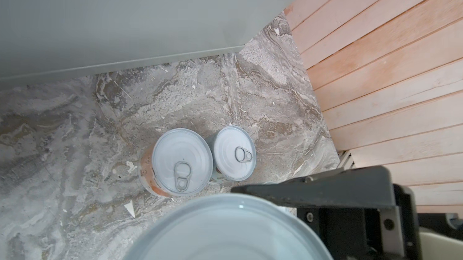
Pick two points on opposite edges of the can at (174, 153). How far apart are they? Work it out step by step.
True span: about 7.2 cm
Edge pixels: (173, 129), (177, 195)
Apparent span = sqrt((177 - 173)^2 + (195 - 129)^2) = 66 px
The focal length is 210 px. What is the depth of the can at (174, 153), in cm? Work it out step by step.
Distance from the camera = focal length * true span / apparent span = 210 * 7.2 / 66 = 22.9 cm
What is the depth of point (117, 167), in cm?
25.2
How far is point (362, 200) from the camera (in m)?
0.10
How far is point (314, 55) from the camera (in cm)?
62.9
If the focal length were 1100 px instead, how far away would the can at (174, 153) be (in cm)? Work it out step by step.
Distance from the camera = focal length * true span / apparent span = 1100 * 7.2 / 66 = 120.0 cm
